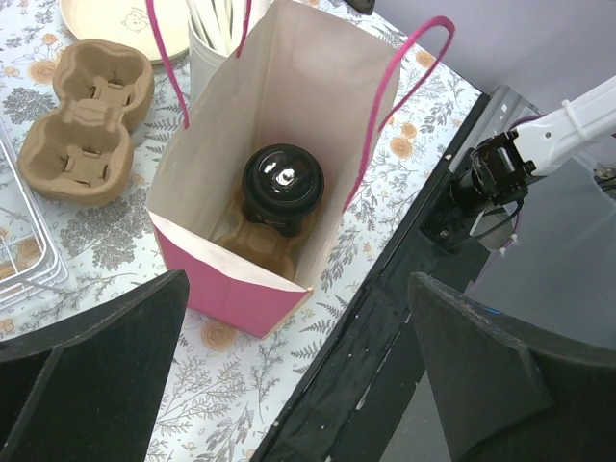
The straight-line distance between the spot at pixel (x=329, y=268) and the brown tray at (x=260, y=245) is eleven centimetres.
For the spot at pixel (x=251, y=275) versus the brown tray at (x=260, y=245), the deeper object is the brown tray at (x=260, y=245).
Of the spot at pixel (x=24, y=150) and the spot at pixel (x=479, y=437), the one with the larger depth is the spot at pixel (x=24, y=150).
